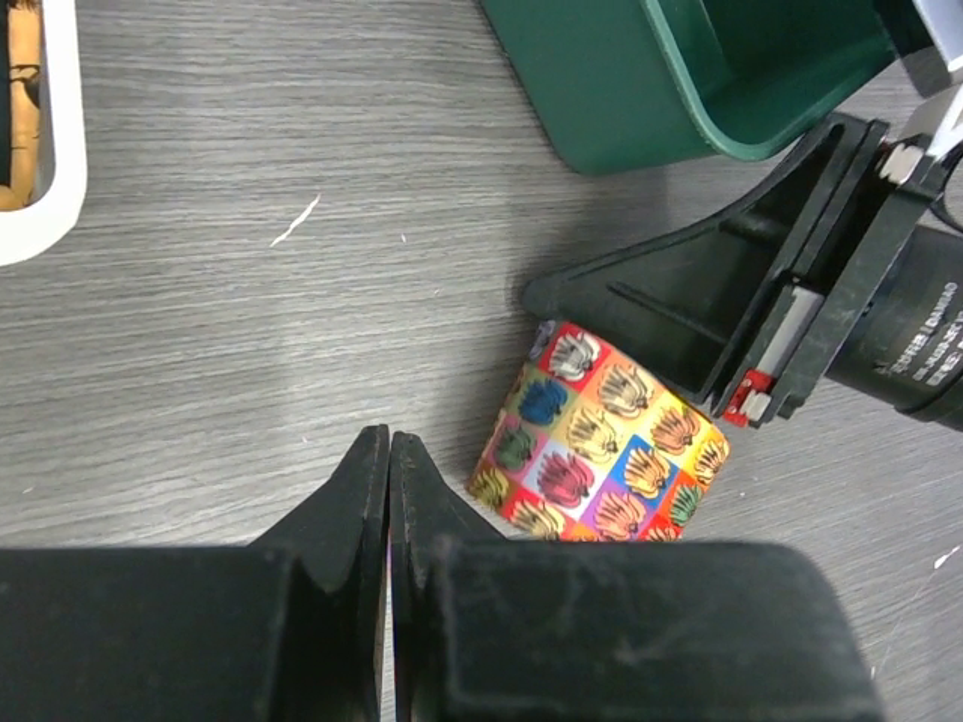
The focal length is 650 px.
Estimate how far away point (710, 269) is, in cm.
22.6
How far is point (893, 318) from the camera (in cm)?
19.4
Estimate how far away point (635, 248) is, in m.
0.24
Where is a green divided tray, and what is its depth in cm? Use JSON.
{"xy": [665, 81], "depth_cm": 20.1}
